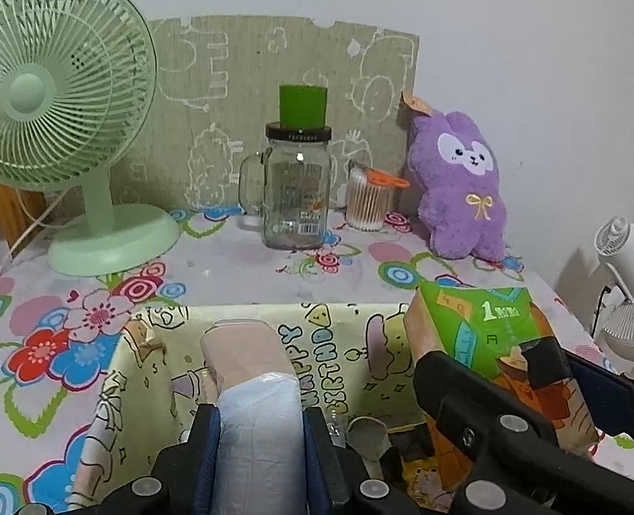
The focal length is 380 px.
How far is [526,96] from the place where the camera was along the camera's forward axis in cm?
53.1

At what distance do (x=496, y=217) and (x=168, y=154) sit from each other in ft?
1.491

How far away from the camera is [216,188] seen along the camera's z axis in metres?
0.534

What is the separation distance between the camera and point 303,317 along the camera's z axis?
0.175m

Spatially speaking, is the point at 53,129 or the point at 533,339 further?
the point at 53,129

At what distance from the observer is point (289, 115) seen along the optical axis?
382mm

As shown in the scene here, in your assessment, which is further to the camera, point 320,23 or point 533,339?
point 320,23

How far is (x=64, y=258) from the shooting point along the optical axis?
14.23 inches

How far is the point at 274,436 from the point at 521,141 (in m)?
0.657

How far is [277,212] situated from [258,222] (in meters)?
0.093

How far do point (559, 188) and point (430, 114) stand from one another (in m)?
0.340

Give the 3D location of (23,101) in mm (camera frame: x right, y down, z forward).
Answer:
(-229, -142, 222)

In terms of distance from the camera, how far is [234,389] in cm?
11.2

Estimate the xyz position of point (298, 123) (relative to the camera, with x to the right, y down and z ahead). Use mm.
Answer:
(-16, -143, 384)

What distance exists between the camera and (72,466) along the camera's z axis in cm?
16.9

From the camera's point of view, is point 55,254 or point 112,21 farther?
point 55,254

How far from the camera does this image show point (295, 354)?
18.0 cm

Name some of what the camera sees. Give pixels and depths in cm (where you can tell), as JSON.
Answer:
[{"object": "floral tablecloth", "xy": [6, 379], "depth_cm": 21.5}, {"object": "cotton swab jar", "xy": [365, 198], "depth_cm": 49.2}, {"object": "green desk fan", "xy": [56, 134], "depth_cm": 25.5}, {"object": "cream storage box", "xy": [130, 374], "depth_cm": 13.5}, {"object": "glass jar mug", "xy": [294, 189]}, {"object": "purple plush rabbit", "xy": [461, 184], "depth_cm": 45.8}]
